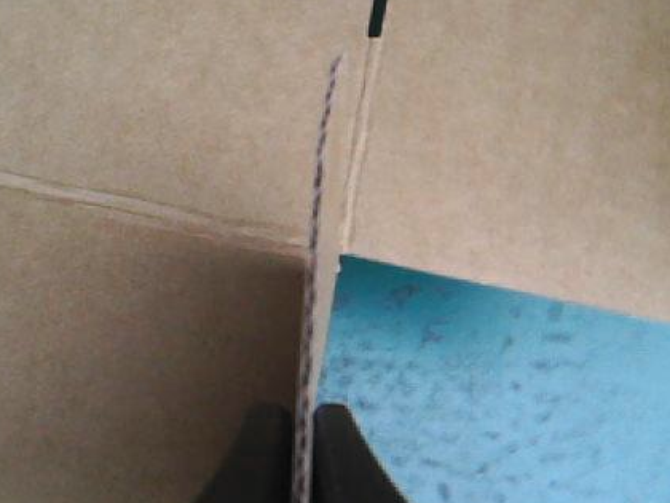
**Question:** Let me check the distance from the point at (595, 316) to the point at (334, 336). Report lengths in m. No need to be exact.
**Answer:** 0.09 m.

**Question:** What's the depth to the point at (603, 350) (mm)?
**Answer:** 274 mm.

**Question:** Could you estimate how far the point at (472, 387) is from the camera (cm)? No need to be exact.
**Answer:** 26 cm.

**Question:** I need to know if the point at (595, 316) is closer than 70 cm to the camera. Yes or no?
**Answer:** Yes.

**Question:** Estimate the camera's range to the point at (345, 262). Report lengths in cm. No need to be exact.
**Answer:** 25 cm.

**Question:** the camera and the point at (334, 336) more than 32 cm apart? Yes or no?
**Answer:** No.

